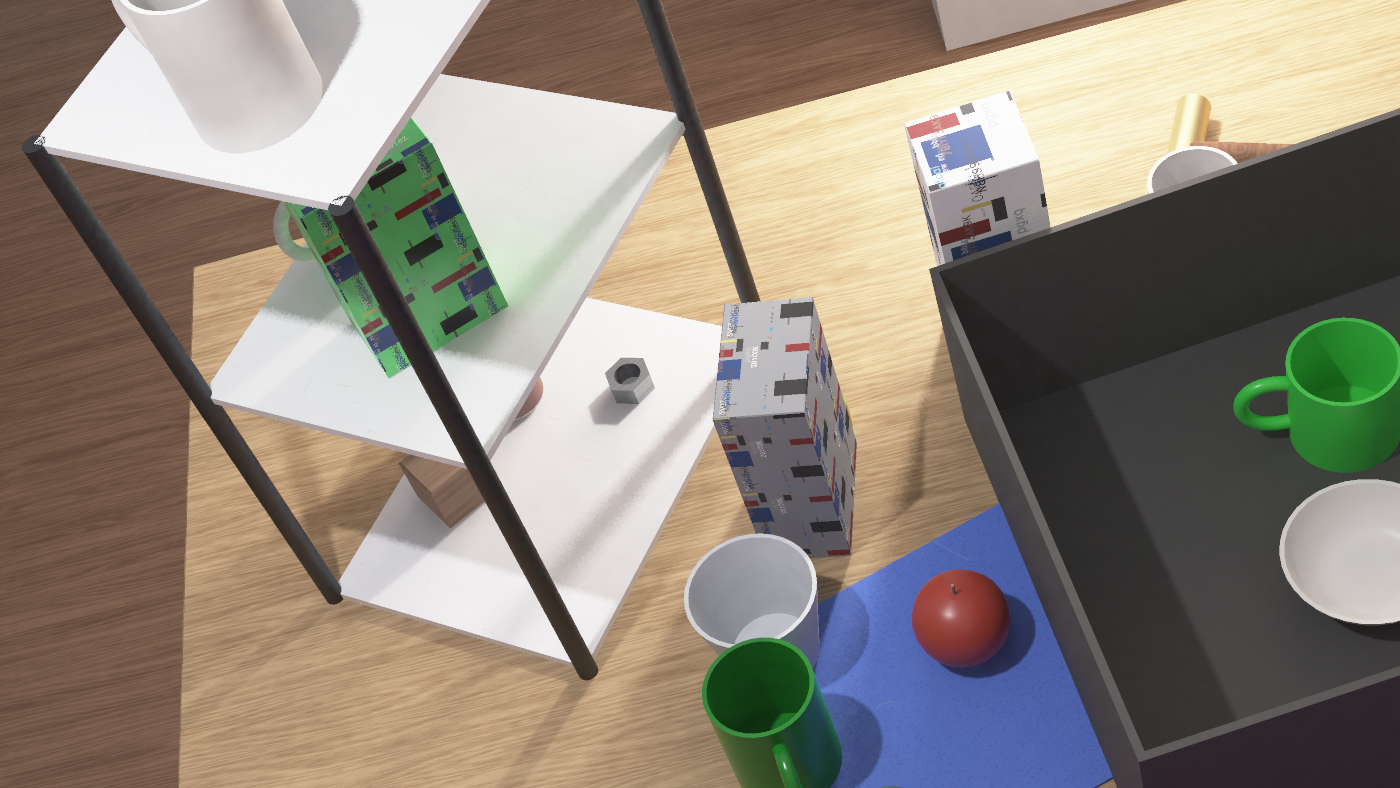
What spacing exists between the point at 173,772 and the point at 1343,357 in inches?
63.67

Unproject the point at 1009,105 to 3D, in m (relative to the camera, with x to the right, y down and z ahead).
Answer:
(0.213, -0.199, 1.515)

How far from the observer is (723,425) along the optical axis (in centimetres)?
145.5

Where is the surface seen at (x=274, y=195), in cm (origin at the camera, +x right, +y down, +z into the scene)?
(-23.4, -10.9, 120.8)

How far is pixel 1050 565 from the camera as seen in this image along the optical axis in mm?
1346

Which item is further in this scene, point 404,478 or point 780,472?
point 404,478

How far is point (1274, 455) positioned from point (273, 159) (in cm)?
72.8

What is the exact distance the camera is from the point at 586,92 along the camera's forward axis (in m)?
3.204

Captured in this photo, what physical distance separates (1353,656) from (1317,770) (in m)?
0.160

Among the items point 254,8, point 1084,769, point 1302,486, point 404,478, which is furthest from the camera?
point 404,478

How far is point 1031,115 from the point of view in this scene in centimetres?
178.9

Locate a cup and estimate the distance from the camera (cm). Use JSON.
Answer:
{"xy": [755, 594], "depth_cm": 152.9}

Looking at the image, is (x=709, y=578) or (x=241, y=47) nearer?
(x=241, y=47)

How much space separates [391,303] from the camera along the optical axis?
1238mm

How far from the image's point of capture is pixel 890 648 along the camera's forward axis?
150.7 cm

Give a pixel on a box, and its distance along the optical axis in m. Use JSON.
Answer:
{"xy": [786, 425], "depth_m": 1.449}

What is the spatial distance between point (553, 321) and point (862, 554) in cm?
29.7

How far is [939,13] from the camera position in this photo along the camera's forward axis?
118.91 inches

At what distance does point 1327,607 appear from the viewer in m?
1.430
